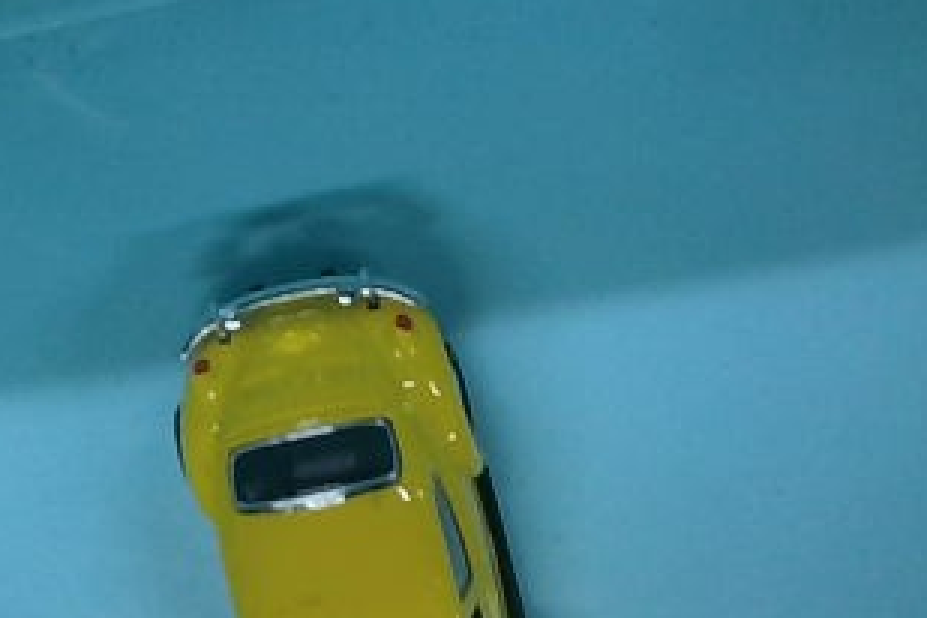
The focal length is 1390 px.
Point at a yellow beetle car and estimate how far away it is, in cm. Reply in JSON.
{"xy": [322, 424], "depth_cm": 20.5}
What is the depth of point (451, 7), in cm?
21.4
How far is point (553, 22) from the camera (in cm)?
21.2
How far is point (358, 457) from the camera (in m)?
0.204
